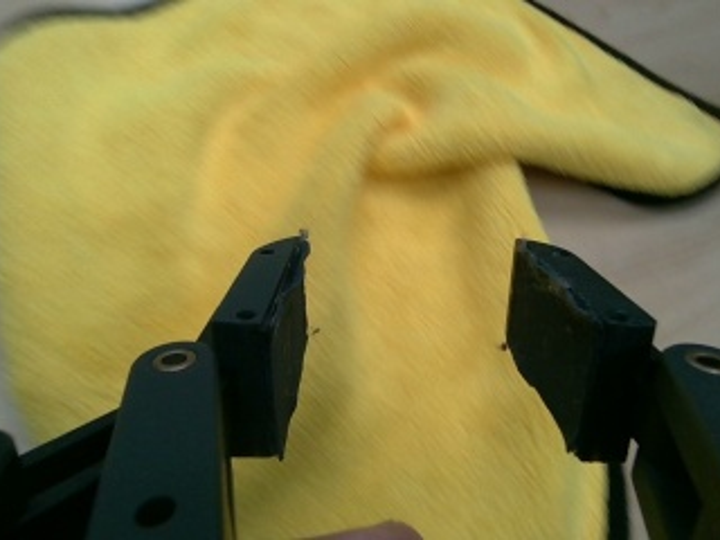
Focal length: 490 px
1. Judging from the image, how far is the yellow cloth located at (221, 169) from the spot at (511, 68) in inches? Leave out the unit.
7.0
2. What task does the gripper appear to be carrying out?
The gripper appears to be preparing to grasp or handle a cloth.
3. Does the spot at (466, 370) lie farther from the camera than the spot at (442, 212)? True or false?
false
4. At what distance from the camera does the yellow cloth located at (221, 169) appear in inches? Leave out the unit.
7.8
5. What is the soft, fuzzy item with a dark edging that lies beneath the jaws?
It is a cloth, such as a towel.
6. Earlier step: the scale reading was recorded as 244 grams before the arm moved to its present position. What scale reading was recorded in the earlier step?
The recorded scale reading was 244 grams.
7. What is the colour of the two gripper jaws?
Black
